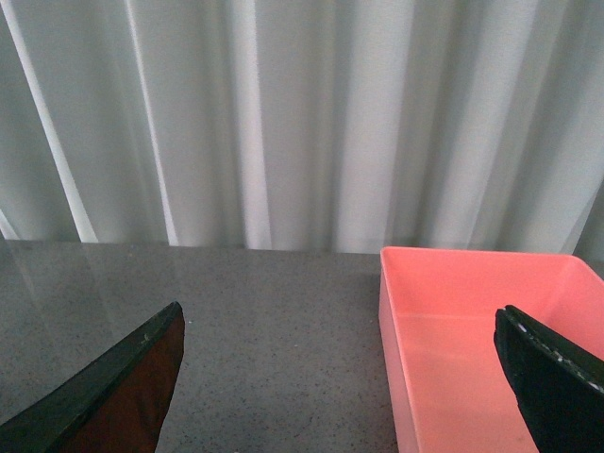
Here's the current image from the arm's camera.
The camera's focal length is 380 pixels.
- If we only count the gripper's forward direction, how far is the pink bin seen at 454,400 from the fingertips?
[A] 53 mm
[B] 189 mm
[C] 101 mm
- B
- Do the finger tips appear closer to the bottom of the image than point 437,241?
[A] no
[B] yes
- B
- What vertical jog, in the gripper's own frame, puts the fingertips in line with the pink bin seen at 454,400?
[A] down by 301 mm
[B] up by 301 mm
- A
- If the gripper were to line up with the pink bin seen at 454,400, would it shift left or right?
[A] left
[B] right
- B
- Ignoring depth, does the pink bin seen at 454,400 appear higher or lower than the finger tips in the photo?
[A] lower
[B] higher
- A
